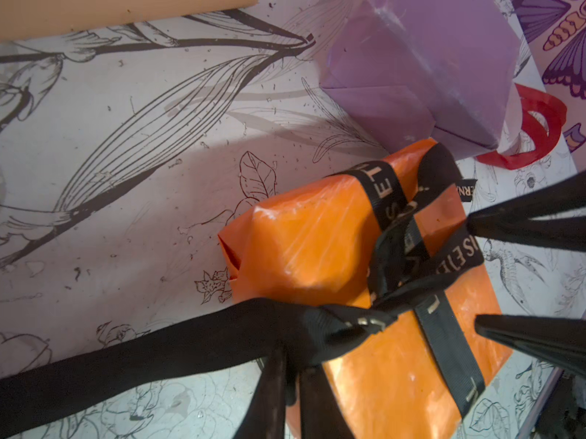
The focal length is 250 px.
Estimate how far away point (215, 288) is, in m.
0.162
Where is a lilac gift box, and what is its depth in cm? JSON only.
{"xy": [422, 58], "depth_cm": 16.5}
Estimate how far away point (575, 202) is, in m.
0.098
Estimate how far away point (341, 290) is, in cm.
10.3
